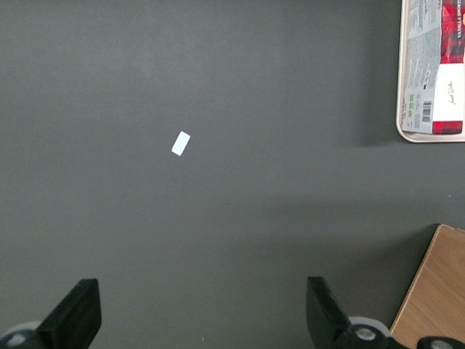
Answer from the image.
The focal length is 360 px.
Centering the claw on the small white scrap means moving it 6 centimeters to the left and 2 centimeters up.
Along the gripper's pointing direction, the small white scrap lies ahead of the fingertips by 42 centimeters.
